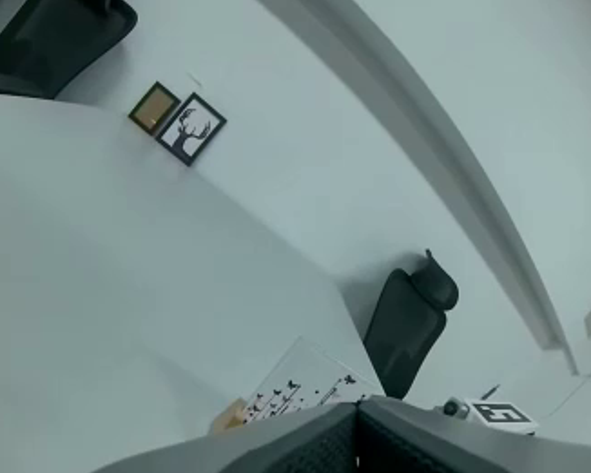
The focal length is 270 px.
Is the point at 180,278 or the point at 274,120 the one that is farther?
the point at 274,120

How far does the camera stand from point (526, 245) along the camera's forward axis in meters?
0.944

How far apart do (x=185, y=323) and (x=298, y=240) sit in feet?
2.307

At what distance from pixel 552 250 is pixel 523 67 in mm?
853

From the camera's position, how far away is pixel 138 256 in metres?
0.398

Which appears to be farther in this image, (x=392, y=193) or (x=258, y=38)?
(x=392, y=193)

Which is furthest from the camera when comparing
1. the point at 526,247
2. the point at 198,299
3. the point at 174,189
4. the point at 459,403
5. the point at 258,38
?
the point at 526,247

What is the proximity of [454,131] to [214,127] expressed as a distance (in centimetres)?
80.3

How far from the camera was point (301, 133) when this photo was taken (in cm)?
94.1

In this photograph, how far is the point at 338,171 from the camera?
0.978m

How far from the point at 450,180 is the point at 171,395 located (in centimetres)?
113.1

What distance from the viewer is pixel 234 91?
2.930 feet

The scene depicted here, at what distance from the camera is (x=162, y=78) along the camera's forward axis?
860 millimetres

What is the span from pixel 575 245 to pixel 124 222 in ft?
5.890

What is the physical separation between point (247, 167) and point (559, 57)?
4.395 feet

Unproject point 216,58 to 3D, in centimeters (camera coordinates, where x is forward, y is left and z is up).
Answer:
(85.8, 27.5, 58.4)

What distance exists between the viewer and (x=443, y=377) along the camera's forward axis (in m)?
1.282

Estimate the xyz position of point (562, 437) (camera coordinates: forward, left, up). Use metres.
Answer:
(1.167, -2.099, -1.596)

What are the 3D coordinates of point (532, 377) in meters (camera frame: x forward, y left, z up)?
(1.402, -1.762, -1.045)

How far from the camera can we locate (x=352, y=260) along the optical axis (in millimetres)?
1064

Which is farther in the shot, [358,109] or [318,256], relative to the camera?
[318,256]

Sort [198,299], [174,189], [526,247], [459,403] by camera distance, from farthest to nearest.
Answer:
[526,247]
[174,189]
[198,299]
[459,403]

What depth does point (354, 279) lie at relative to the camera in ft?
3.561
